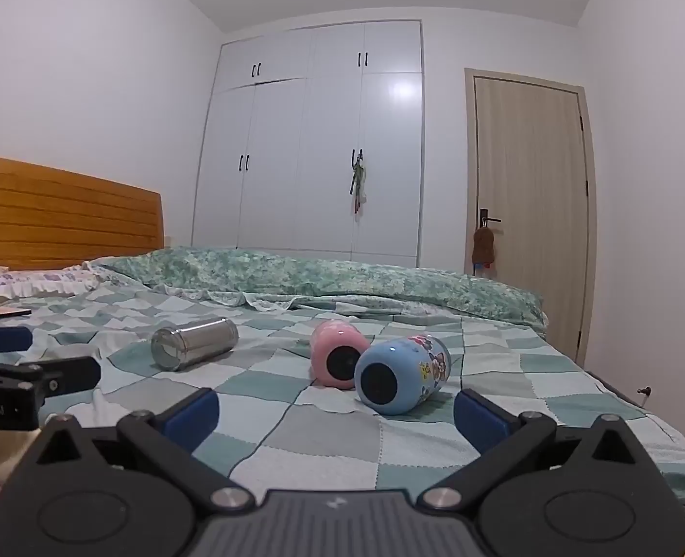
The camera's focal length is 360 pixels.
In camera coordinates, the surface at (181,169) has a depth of 2.5 m.
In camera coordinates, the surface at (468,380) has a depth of 0.5 m.
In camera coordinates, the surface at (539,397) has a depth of 0.4 m.
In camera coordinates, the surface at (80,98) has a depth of 1.5 m.
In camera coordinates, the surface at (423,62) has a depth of 2.3 m.
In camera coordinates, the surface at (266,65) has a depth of 2.6 m.
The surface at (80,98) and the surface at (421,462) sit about 2.3 m from each other.
